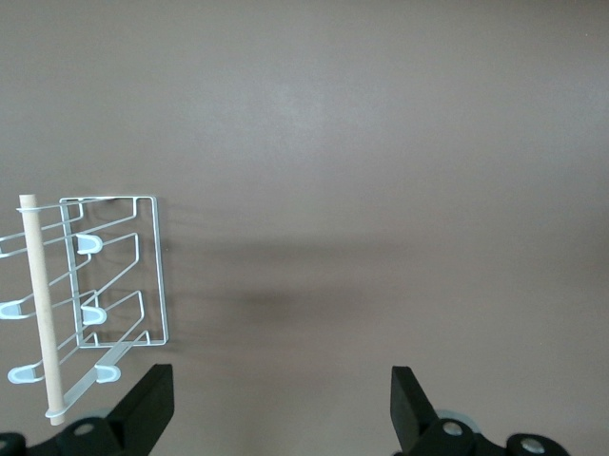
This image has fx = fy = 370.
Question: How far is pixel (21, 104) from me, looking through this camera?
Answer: 46.9cm

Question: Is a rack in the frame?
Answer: yep

